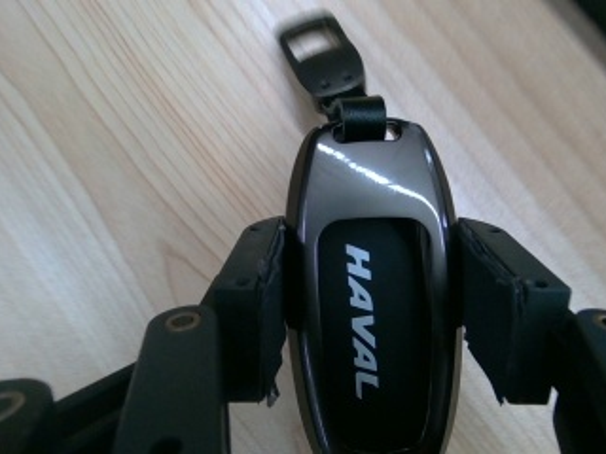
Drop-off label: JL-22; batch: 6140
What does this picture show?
A dark, shiny HAVAL car key fob with a clip on its end is held between two black gripper jaws over a light wood-grain surface.
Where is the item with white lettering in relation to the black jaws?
It is between the two jaws.
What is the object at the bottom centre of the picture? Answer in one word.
Fob
I'd like to know the distance between the point at 341,74 and the point at 135,265. I need it in meters. Round it. Tell me briefly.
~0.09 metres
distance camera the metal buckle seen at 322,52
I need it in meters. Round it. Tell me briefly.
0.12 metres from the camera.
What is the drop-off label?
The drop-off label is JL-22.
